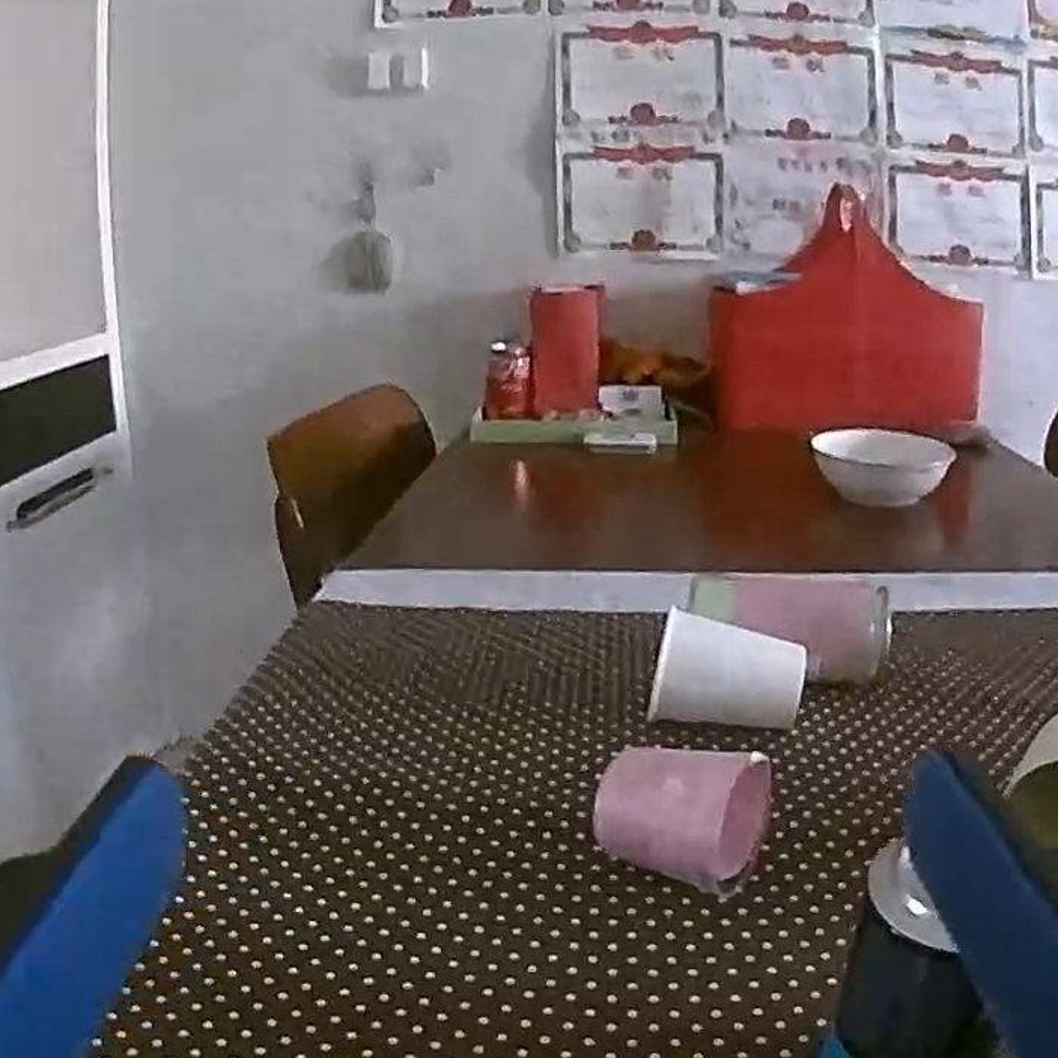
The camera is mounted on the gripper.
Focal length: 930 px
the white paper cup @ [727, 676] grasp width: 5.8 centimeters
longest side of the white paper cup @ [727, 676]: 9.0 centimeters
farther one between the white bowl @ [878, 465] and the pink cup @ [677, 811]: the white bowl
